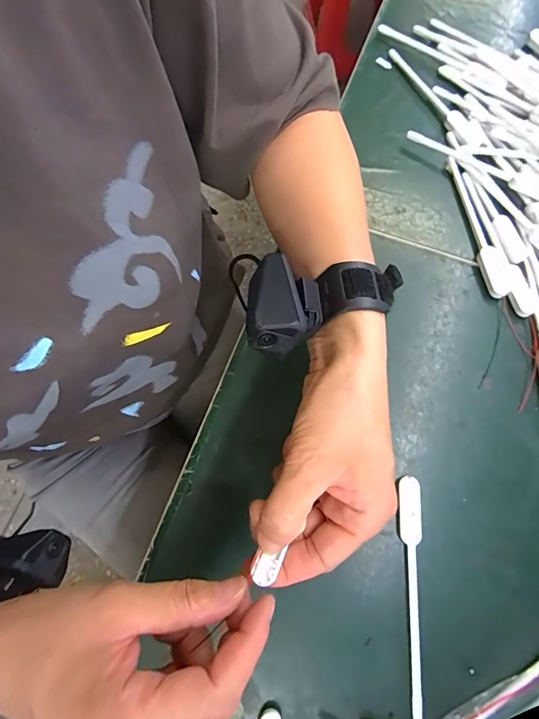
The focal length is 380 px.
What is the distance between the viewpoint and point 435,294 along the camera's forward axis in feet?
1.073

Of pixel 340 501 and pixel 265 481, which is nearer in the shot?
pixel 340 501

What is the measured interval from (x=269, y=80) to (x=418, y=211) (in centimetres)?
18.0

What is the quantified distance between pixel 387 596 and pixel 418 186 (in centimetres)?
34.3

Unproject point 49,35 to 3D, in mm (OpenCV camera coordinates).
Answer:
(-91, -135, 161)

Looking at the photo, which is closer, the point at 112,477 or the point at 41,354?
the point at 41,354

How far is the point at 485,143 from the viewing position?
347 millimetres

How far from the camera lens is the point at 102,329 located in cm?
25.9

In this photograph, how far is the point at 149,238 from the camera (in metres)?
0.245

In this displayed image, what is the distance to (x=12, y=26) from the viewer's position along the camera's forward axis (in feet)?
0.493

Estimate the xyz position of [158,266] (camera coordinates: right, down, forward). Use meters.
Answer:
(-0.076, -0.063, 0.262)

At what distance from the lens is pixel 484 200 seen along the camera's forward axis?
0.339 m

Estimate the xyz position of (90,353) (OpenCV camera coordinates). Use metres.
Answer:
(-0.125, -0.004, 0.268)

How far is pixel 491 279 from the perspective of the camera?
319 millimetres

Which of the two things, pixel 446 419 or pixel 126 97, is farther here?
pixel 446 419

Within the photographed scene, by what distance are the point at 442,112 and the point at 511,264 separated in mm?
170

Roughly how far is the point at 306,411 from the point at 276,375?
3.99 inches

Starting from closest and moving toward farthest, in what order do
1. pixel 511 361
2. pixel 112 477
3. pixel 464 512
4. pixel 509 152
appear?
pixel 464 512 < pixel 511 361 < pixel 509 152 < pixel 112 477

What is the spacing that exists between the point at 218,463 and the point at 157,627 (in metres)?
0.120

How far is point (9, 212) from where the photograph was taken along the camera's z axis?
0.176 meters

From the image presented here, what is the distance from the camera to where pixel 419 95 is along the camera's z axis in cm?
38.2

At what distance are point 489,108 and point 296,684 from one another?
0.502 m

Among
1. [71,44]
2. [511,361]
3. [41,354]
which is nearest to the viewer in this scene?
[71,44]
